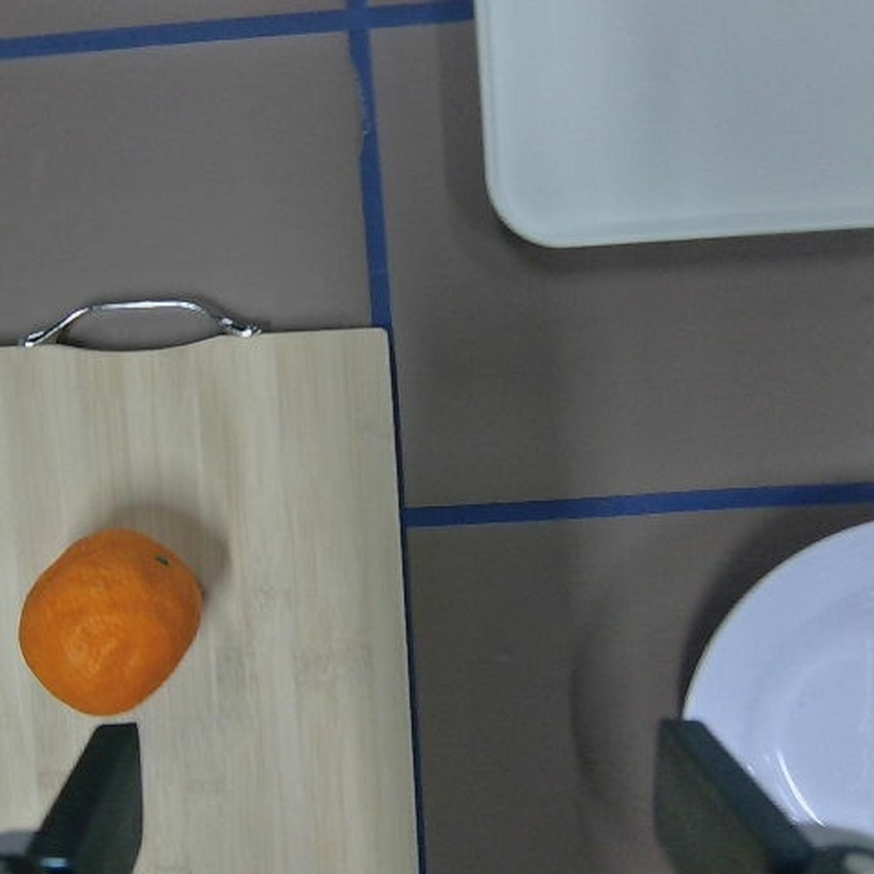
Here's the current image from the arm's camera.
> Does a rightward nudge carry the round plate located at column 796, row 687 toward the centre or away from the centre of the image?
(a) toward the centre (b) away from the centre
b
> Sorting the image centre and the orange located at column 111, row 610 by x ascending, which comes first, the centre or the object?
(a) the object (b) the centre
a
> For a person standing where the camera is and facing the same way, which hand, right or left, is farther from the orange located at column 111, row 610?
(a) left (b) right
b
